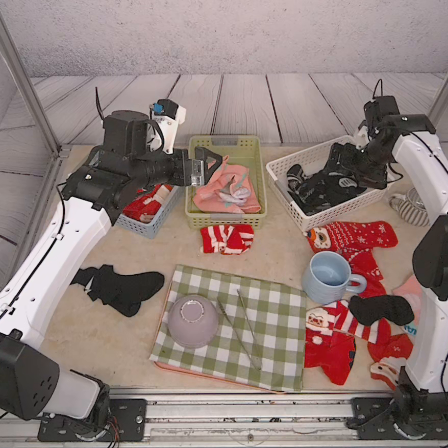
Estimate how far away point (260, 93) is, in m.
1.13
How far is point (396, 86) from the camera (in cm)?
111.3
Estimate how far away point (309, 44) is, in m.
1.01
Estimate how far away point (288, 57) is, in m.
1.04
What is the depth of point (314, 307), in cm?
89.0
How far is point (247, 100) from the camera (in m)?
1.15
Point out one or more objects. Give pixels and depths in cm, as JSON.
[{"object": "black blue sport sock", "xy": [301, 187], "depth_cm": 106.1}, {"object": "green white checkered cloth", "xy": [260, 337], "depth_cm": 85.1}, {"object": "red white striped Santa sock", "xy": [368, 310], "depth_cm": 87.6}, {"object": "black sock with blue patch", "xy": [124, 294], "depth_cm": 92.3}, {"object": "lilac ceramic bowl", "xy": [193, 319], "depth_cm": 81.0}, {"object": "black sock near mug", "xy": [398, 309], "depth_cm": 85.8}]
